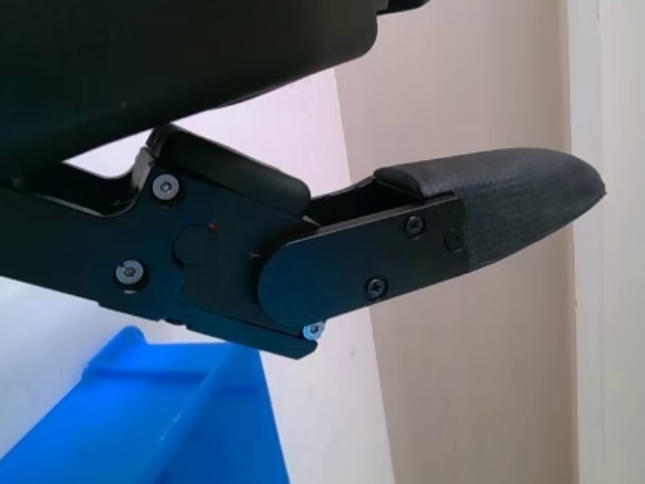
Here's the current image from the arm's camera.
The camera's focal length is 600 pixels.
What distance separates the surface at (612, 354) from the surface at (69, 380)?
689 millimetres
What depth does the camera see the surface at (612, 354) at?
759 millimetres
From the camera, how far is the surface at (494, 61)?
644 millimetres
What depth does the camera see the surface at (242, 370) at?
272 millimetres
